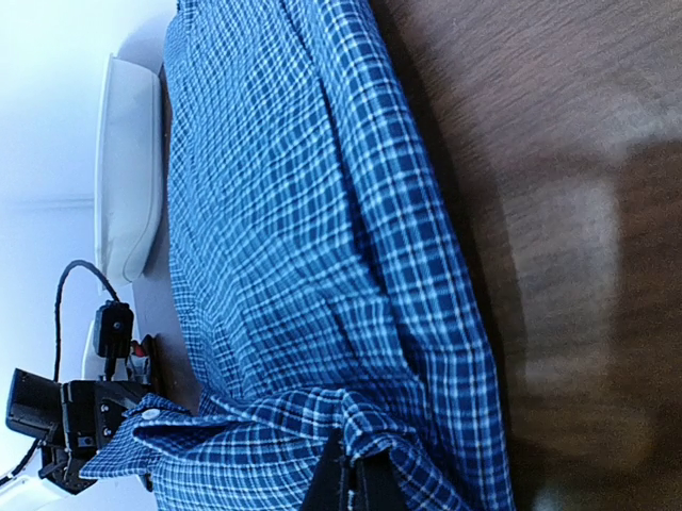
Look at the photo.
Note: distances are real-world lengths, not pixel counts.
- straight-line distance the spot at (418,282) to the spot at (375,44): 6.5cm.
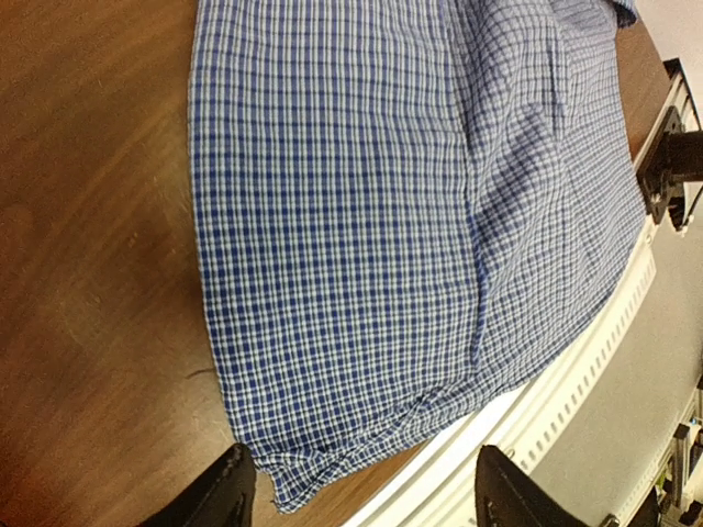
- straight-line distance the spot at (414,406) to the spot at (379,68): 20.2cm.
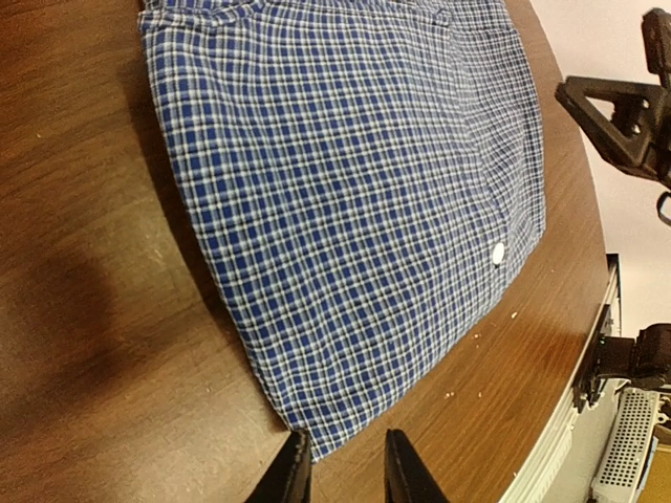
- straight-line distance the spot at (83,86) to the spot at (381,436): 23.2cm.
